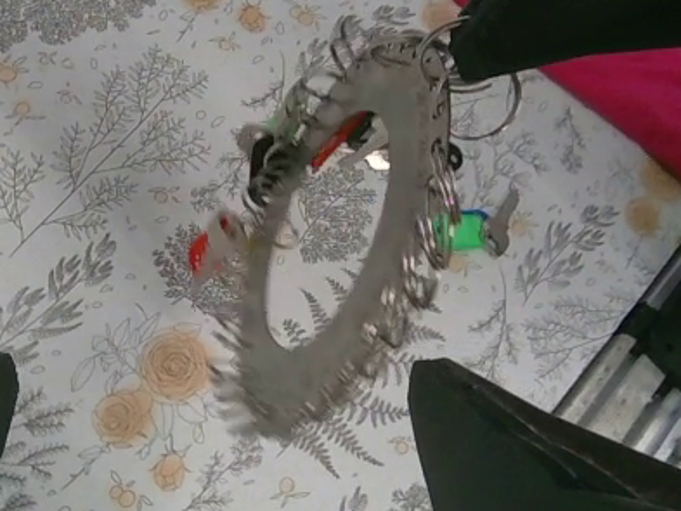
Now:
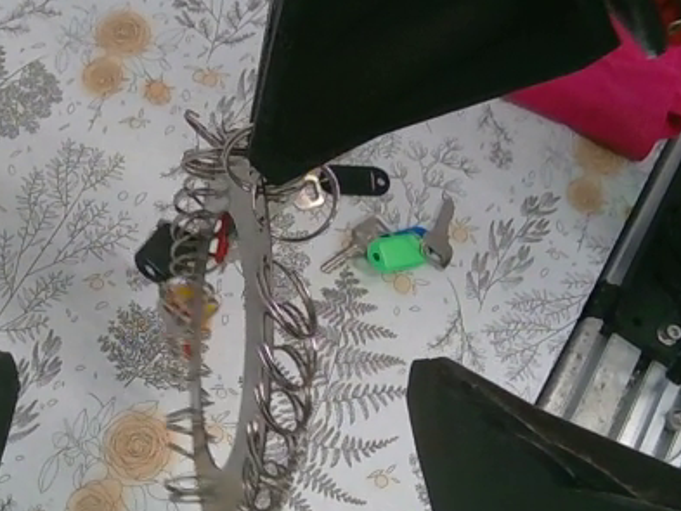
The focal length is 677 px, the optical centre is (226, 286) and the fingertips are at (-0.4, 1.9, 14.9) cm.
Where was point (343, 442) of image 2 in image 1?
[373, 403]
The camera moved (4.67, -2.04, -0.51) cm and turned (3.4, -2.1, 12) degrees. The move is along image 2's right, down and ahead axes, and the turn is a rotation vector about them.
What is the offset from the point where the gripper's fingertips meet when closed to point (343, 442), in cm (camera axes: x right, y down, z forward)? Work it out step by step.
Same point in image 1: (373, 403)
Lens distortion: small
With the camera's turn undone = (373, 403) rotated by (-3.4, 2.1, -12) degrees = (427, 409)
Parallax in x = 427 - 343 = 84 px
Pixels from centre = 427 - 226 = 201 px
Depth = (focal length * move right - pixels from centre * move ahead) / parallax = (677 * 4.67 - 201 * (-0.51)) / 84 = (3161.59 - (-102.51)) / 84 = 3264.1 / 84 = 38.9 cm
Right of the camera = (x - centre x) * depth / focal length = (343 - 226) * 38.9 / 677 = 6.7 cm
Down from the camera = (y - centre y) * depth / focal length = (442 - 286) * 38.9 / 677 = 9.0 cm
Offset = (right, down, depth) - fingertips = (6.7, 9.0, 38.9) - (-0.4, 1.9, 14.9) = (7.1, 7.1, 24.0) cm
Would the fingertips close on that exact spot? no
